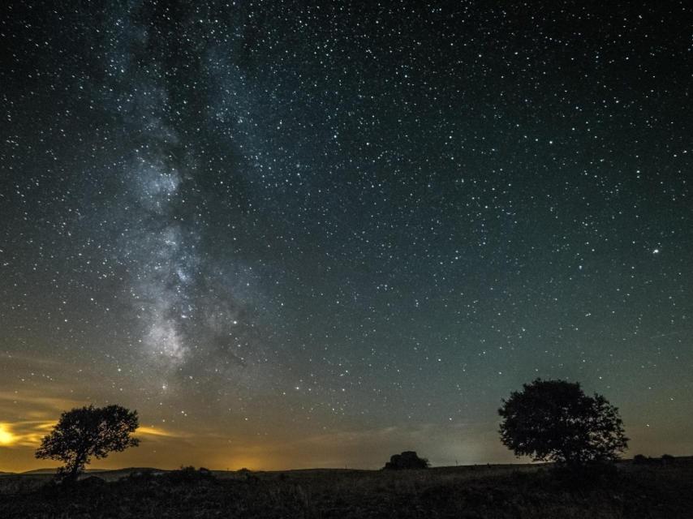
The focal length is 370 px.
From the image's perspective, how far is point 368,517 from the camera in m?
13.7

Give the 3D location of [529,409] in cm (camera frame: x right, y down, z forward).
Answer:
(1136, 935, 2272)

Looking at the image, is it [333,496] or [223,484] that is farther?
[223,484]

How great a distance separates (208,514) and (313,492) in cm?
578

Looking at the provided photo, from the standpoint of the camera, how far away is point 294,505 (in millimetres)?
15594

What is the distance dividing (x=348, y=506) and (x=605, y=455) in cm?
1502

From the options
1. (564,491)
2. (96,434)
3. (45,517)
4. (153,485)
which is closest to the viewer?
(45,517)

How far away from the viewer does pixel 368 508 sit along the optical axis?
48.8ft

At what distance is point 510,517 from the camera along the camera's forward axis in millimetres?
13469

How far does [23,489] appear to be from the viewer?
21.9m

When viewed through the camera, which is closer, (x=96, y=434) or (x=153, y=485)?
(x=153, y=485)

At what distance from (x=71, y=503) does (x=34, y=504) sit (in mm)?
1747

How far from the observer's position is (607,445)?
20.5m

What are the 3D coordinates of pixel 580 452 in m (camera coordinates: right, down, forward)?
(13.14, 10.82, 20.53)

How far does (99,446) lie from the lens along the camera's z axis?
1038 inches

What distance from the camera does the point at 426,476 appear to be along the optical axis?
26125 millimetres

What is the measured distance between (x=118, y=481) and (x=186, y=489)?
317 inches

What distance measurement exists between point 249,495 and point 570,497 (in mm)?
15062

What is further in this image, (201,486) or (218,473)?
(218,473)

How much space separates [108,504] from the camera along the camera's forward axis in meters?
16.8

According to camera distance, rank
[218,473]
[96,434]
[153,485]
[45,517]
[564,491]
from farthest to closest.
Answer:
[218,473]
[96,434]
[153,485]
[564,491]
[45,517]

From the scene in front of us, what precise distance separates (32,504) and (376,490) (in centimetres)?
1636

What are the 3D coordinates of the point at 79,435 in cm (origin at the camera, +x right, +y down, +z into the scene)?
(-1881, 1242, 2573)
